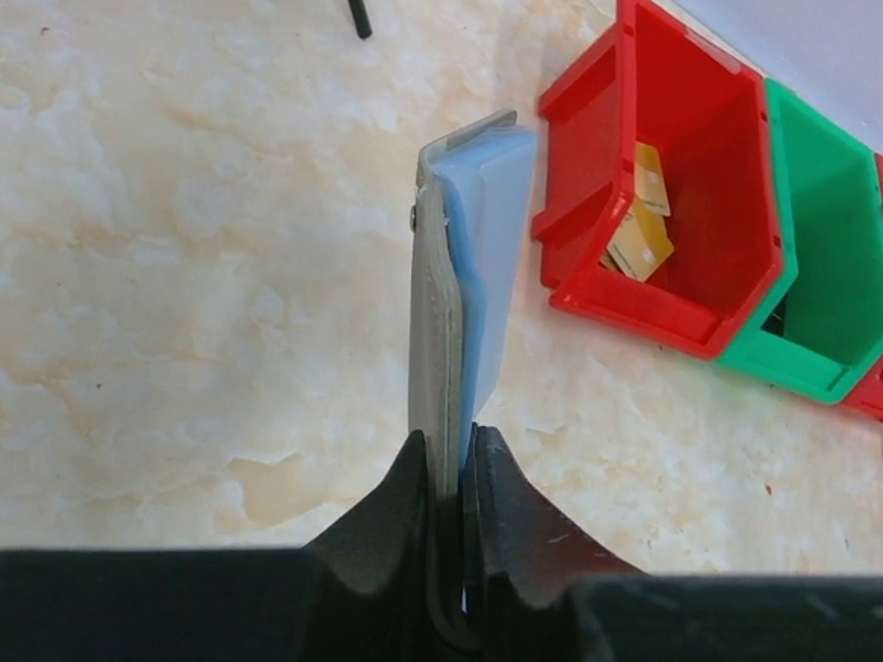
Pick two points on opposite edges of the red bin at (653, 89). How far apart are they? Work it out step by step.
Actual size ≈ 13.0 cm
Edges: (547, 170), (771, 181)
Apparent size = √((771 - 547)² + (181 - 170)²) = 224 px
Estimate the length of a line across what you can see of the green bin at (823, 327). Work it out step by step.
Actual size ≈ 18.3 cm
Edges: (801, 393), (846, 134)
Apparent size = √((846 - 801)² + (393 - 134)²) = 263 px
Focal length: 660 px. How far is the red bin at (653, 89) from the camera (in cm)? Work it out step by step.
Depth = focal length · actual size / apparent size = 660 · 13.0 / 224 = 38.3 cm
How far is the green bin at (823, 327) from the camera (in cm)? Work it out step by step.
Depth = focal length · actual size / apparent size = 660 · 18.3 / 263 = 45.9 cm
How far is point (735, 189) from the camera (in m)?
0.397
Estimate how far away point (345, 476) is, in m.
0.286
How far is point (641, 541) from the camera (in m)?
0.363
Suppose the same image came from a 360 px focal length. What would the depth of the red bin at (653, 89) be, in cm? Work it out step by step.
Depth = focal length · actual size / apparent size = 360 · 13.0 / 224 = 20.9 cm
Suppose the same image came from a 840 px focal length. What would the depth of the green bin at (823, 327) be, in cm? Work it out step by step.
Depth = focal length · actual size / apparent size = 840 · 18.3 / 263 = 58.4 cm
